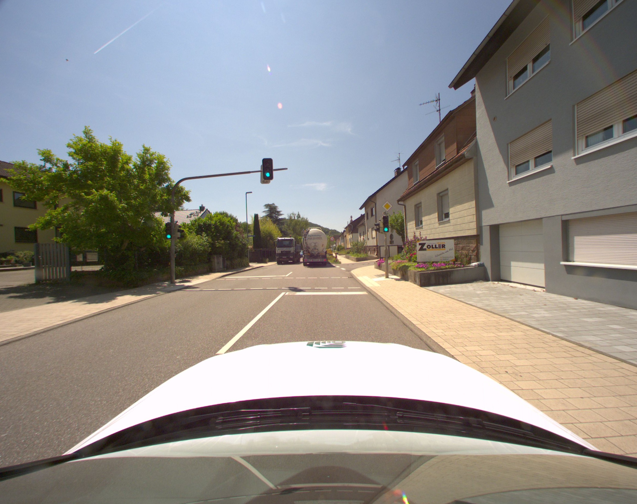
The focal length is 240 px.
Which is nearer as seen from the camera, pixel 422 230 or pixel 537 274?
pixel 537 274

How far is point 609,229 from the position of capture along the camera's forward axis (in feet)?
17.5

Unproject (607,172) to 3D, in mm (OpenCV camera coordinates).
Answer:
(6177, -1668, 5174)

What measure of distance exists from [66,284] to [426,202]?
59.5 feet

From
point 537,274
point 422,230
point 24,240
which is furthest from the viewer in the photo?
point 24,240

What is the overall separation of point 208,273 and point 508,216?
58.3 ft

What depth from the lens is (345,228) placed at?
68.4 m

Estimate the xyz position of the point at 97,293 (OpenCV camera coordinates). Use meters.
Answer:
(-8.81, 1.67, 9.31)

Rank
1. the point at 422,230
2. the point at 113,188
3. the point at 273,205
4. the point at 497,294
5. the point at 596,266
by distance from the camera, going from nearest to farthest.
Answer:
1. the point at 596,266
2. the point at 497,294
3. the point at 113,188
4. the point at 422,230
5. the point at 273,205

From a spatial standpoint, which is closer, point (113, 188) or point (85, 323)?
point (85, 323)

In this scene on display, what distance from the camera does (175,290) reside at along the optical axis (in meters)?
10.4

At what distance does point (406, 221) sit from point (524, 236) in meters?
10.0

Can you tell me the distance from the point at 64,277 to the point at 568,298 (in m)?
17.8

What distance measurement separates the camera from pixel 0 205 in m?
18.0

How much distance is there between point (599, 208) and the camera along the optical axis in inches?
212

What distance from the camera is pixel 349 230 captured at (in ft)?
201

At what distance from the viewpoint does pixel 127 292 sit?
969 centimetres

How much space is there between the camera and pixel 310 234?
76.2 ft

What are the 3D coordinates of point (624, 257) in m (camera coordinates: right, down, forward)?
(6.40, 0.15, 5.07)

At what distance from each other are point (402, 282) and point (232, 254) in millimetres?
15666

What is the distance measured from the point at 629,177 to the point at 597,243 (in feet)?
4.95

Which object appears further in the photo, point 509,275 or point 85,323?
point 509,275

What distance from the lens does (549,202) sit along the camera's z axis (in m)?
6.58
